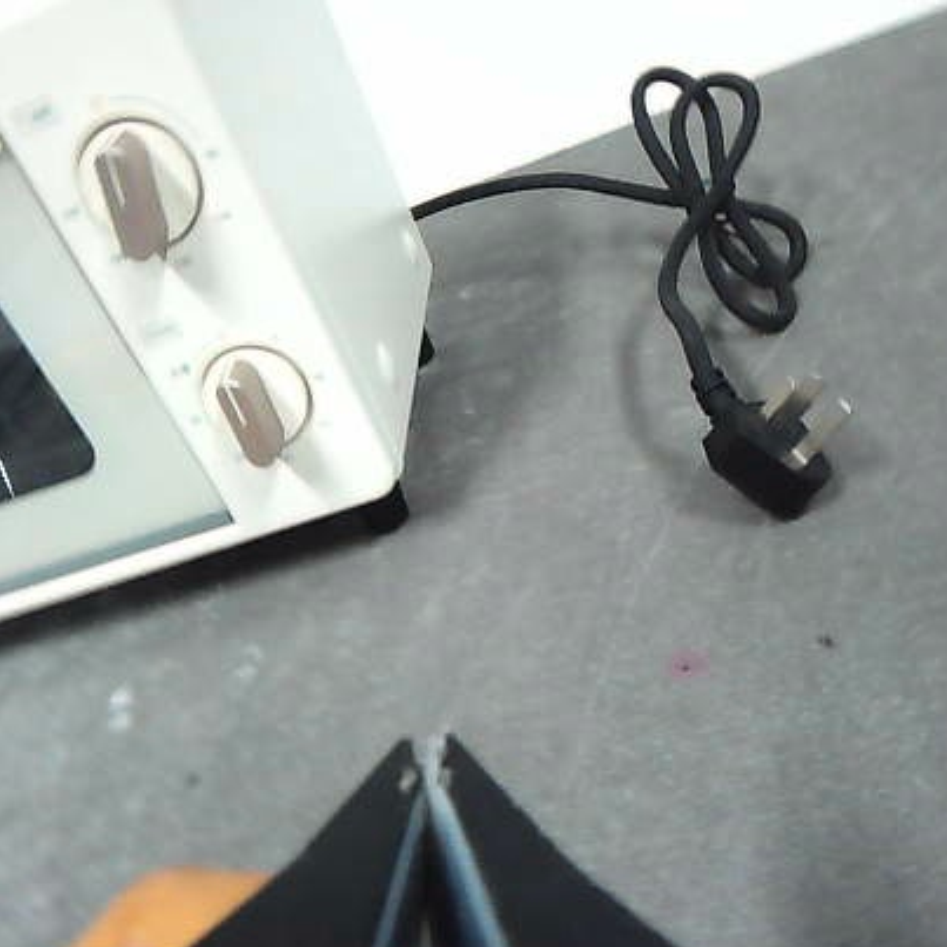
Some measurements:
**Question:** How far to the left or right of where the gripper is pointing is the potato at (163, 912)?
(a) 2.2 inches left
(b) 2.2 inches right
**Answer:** a

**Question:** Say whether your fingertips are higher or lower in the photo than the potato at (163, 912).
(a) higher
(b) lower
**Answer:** a

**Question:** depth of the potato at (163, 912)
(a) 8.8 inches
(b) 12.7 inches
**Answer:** a

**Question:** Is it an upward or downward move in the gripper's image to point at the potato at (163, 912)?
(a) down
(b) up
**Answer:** a

